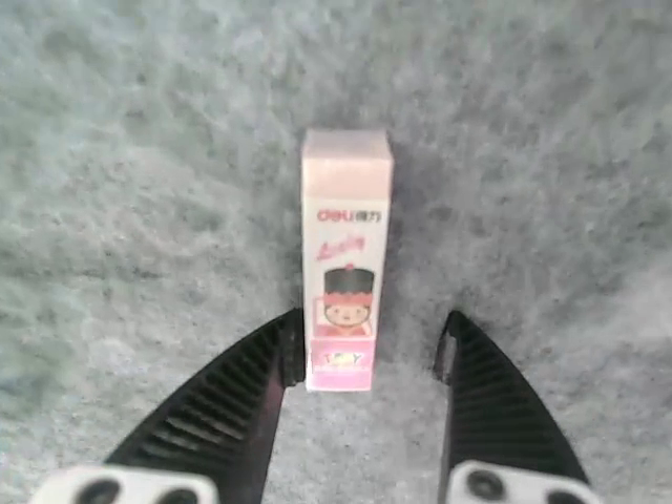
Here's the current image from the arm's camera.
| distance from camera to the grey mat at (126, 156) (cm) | 9.9 |
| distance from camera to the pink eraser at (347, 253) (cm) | 8.9 |
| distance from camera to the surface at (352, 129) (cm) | 9.4 |
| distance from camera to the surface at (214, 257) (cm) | 11.2 |
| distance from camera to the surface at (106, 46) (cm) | 8.7 |
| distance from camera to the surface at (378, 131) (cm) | 9.3 |
